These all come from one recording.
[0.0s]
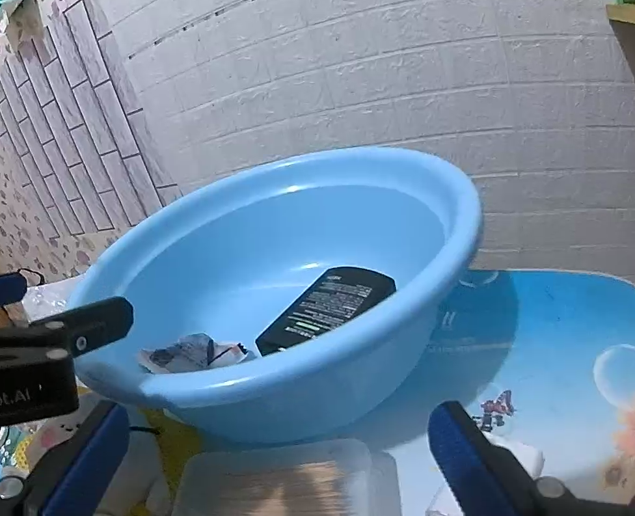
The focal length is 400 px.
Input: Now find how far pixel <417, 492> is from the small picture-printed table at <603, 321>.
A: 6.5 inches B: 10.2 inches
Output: A
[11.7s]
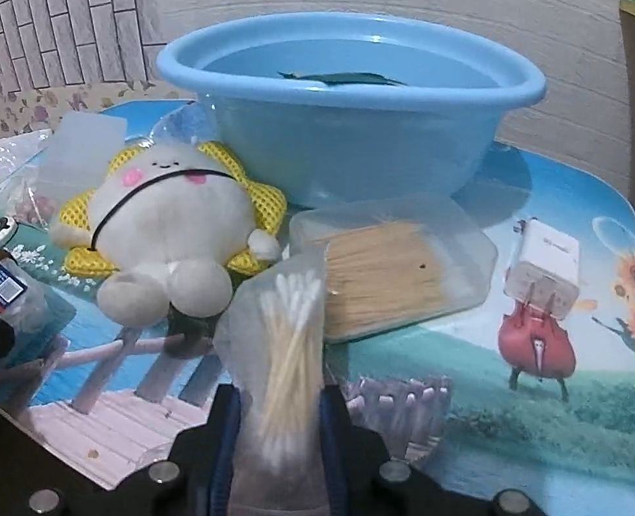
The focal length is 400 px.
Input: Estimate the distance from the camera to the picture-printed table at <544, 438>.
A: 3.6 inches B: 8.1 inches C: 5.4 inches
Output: C
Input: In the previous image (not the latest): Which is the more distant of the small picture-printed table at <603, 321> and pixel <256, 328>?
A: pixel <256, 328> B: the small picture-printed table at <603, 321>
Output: A
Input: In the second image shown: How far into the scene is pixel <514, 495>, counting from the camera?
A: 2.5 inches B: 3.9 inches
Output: A
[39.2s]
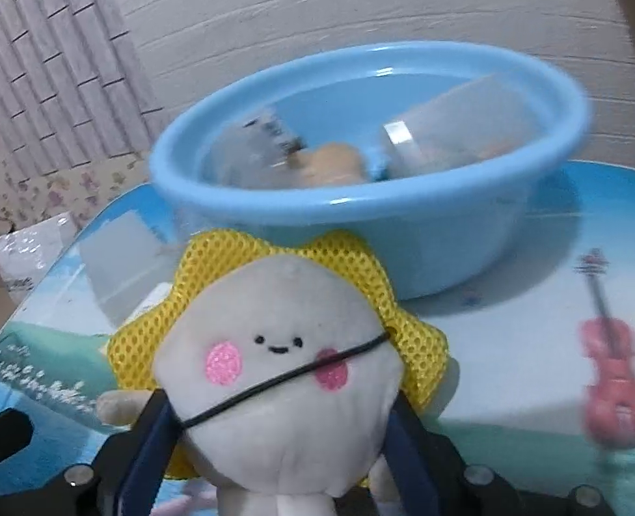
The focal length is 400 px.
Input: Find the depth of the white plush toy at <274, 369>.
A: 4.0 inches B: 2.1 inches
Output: A
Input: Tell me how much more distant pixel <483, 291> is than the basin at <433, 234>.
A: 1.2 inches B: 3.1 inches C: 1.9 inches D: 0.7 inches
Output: C
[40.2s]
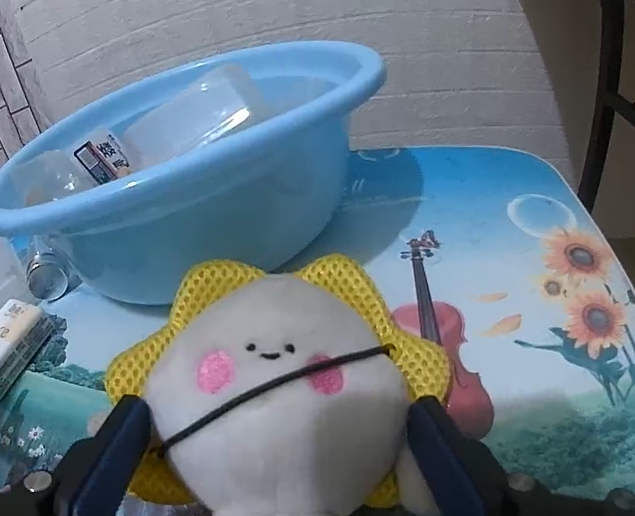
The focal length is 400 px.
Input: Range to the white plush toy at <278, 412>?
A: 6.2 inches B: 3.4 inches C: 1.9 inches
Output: B
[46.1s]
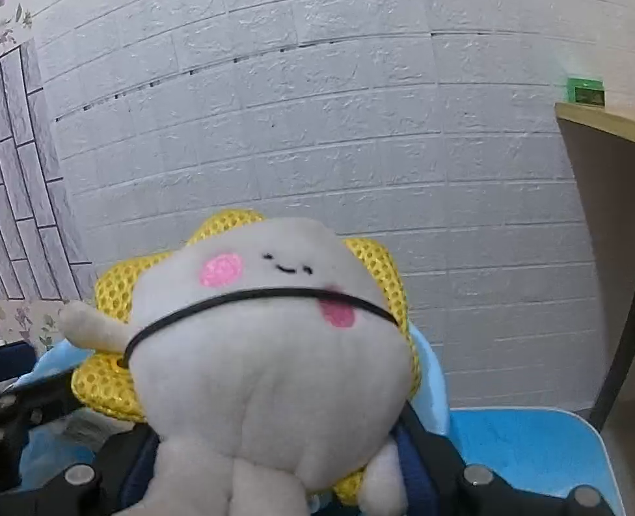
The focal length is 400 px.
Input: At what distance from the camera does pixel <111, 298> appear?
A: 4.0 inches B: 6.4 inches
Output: A
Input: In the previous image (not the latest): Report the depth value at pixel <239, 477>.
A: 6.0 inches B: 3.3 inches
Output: B
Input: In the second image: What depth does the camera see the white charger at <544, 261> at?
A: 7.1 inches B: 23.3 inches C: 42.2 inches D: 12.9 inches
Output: A
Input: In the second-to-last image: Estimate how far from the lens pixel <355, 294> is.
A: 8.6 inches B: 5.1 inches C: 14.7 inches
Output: B
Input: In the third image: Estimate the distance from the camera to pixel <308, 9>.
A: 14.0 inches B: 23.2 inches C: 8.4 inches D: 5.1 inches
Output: B
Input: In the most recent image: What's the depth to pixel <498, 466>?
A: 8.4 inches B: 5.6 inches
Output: A
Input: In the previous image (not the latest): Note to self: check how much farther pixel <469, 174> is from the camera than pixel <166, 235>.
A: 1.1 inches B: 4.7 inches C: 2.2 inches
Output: B
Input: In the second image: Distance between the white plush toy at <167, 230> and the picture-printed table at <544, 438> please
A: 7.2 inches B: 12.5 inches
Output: A
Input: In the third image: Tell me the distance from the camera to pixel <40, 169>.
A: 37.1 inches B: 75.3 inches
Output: A
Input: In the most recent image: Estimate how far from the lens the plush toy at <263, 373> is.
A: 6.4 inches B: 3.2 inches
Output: B
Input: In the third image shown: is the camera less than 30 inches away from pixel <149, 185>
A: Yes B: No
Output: A
